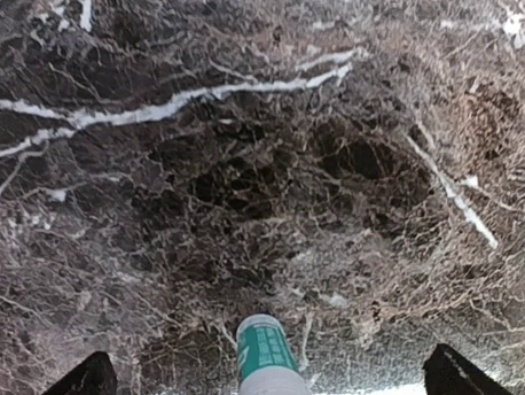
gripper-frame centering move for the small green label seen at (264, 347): left by 0.1 inches and down by 1.3 inches
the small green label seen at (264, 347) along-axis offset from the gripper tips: 1.4 inches
